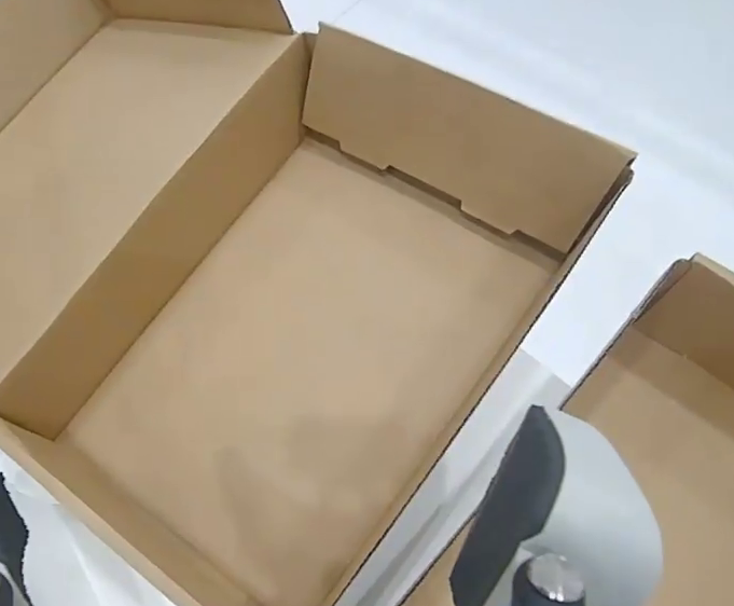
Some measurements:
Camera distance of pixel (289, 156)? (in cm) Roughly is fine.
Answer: Approx. 38 centimetres
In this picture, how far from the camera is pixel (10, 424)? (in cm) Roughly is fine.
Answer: Approx. 26 centimetres
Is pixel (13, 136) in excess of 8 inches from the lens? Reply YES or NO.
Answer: YES
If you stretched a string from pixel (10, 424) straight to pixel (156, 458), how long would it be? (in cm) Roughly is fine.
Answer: Approx. 9 centimetres
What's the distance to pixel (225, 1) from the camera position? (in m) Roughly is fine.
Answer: Approx. 0.36 metres
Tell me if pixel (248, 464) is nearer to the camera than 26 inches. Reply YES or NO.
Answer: YES
